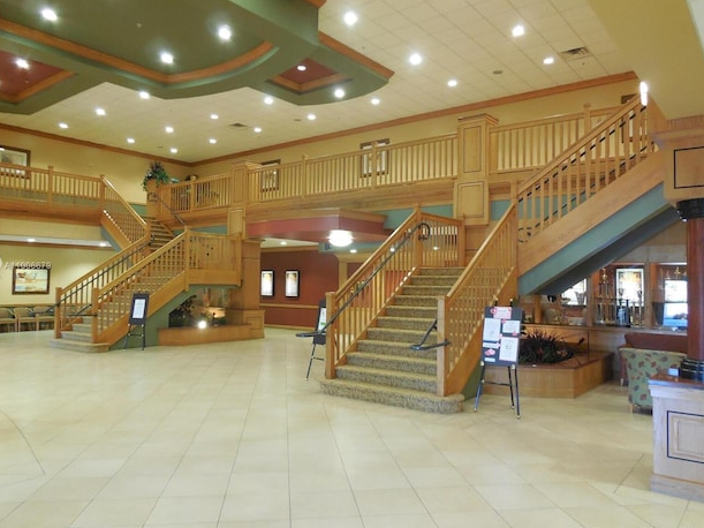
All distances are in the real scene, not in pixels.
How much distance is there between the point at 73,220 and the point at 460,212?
1095 centimetres

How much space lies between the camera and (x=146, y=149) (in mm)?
17774

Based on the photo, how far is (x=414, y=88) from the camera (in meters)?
12.2

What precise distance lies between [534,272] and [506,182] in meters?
1.88

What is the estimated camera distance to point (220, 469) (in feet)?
13.2

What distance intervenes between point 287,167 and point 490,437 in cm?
851

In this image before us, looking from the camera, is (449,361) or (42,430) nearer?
(42,430)

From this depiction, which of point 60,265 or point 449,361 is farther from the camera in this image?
point 60,265

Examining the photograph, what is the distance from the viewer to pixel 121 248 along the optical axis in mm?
14016

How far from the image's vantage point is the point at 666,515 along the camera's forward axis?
3299mm

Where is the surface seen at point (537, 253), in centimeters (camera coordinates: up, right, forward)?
(15, 262, 724)

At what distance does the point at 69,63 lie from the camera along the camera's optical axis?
10.6 m

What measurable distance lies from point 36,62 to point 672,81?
498 inches

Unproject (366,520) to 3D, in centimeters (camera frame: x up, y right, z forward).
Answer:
(-161, 9, 321)

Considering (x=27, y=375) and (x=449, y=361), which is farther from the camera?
(x=27, y=375)

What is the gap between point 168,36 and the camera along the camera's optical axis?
10.2 meters

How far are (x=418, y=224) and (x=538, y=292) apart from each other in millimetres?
2160

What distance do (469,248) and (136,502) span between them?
684cm

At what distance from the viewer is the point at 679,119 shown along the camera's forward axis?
13.0 ft

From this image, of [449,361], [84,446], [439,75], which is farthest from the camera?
[439,75]

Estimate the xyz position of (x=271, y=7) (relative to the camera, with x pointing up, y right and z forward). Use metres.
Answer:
(4.22, -1.33, 8.41)

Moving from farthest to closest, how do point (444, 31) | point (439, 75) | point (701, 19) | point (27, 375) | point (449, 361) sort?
point (439, 75), point (444, 31), point (27, 375), point (449, 361), point (701, 19)

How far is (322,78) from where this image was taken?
12099 mm
